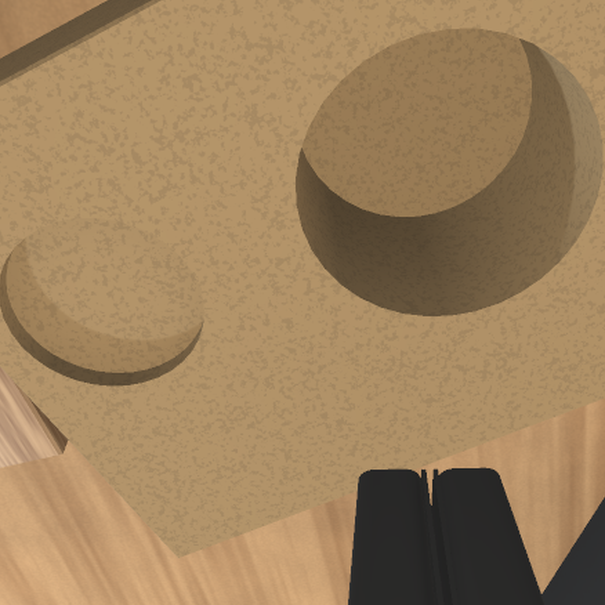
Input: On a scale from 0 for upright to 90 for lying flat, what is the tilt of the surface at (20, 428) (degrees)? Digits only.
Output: 90
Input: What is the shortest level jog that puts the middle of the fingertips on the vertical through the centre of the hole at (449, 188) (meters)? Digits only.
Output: 0.037
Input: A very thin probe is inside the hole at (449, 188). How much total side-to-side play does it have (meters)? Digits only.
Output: 0.046
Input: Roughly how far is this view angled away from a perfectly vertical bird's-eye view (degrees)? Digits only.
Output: 33
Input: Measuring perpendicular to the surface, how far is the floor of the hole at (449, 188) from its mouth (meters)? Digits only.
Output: 0.037
